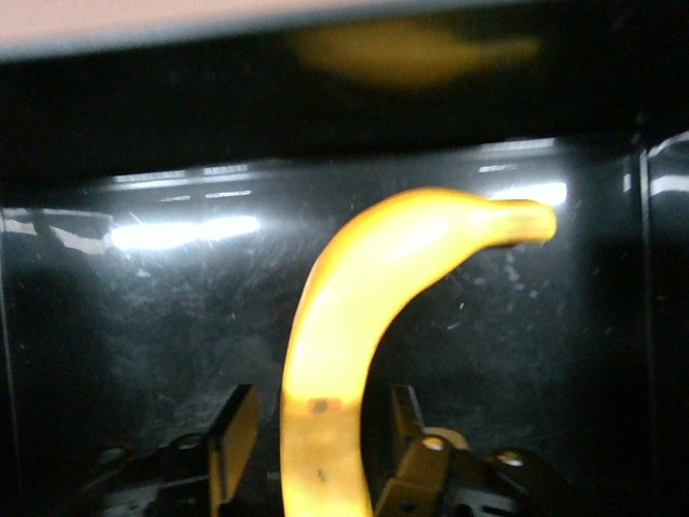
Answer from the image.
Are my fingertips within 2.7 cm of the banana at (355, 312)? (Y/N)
N
